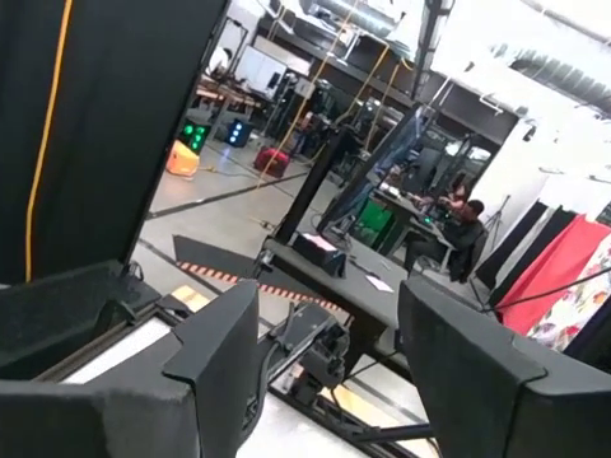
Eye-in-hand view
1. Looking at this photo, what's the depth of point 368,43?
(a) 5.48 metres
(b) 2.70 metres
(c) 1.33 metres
(a) 5.48 metres
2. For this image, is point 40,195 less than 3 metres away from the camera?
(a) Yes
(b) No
(a) Yes
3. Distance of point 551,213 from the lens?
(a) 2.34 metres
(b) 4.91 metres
(b) 4.91 metres
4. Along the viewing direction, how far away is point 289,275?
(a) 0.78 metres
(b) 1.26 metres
(b) 1.26 metres
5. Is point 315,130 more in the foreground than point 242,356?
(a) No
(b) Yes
(a) No
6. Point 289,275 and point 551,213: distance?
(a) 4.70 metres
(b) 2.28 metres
(a) 4.70 metres
